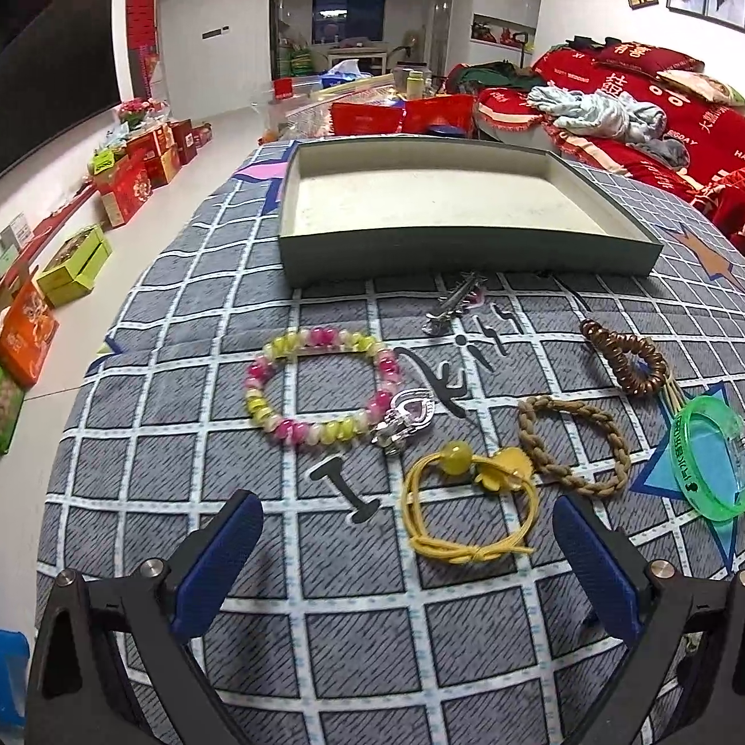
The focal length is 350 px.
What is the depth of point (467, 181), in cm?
30.5
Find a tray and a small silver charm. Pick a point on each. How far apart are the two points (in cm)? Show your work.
Tray: pixel (385, 205), depth ≈ 26.1 cm
Small silver charm: pixel (410, 412), depth ≈ 15.2 cm
Offset in the image plane ≈ 16.3 cm
Depth offset = 26.1 − 15.2 = 10.9 cm
Straight-line distance = √(offset in the image plane² + depth offset²) = √(16.3² + 10.9²) = 19.6 cm
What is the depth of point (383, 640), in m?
0.102
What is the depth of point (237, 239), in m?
0.232
